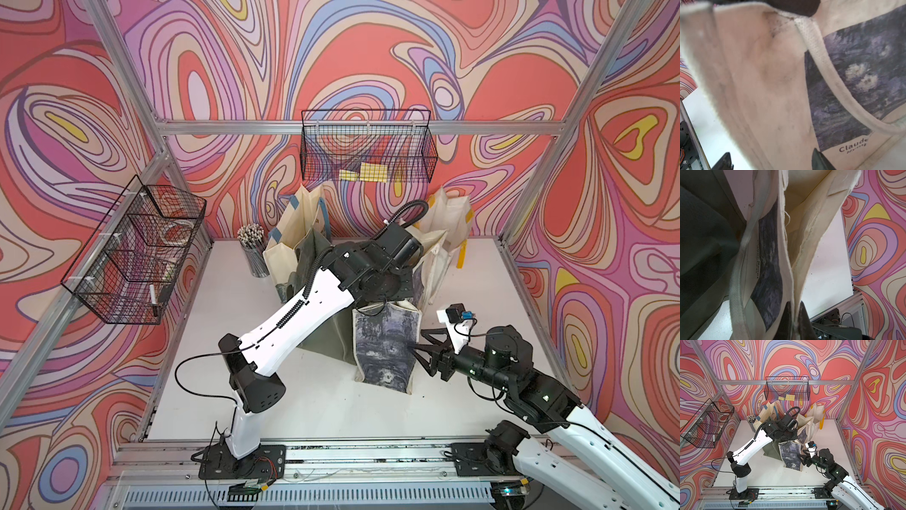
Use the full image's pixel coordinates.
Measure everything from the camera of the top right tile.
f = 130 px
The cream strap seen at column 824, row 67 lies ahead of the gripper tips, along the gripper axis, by 47 millimeters.
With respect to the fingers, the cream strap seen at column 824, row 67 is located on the right.
